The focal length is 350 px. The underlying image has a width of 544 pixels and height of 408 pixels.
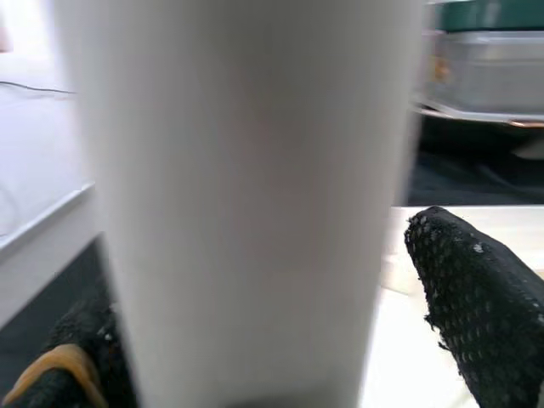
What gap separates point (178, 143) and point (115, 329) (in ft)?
0.12

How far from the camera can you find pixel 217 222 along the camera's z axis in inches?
1.95

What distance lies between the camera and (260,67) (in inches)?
1.65

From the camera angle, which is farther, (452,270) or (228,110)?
(452,270)

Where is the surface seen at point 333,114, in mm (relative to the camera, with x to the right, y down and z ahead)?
(8, -11, 44)

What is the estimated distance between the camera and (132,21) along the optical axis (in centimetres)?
4.1

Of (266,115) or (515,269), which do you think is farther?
(515,269)

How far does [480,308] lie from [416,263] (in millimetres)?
23

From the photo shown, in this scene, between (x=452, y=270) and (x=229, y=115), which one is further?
(x=452, y=270)

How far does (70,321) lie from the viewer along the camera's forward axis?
64mm

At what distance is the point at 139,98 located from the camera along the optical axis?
0.149 ft

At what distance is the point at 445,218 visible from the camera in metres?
0.09

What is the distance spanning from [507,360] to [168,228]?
6.3 cm

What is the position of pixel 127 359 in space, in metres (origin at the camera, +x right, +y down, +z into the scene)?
(-0.027, 0.030, 0.063)

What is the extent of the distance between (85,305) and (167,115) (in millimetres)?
44

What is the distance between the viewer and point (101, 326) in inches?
2.39

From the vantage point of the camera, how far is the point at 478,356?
6.6cm

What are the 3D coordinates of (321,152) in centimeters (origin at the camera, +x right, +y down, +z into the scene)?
(0.7, -0.6, 4.6)

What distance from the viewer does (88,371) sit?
2.31 inches
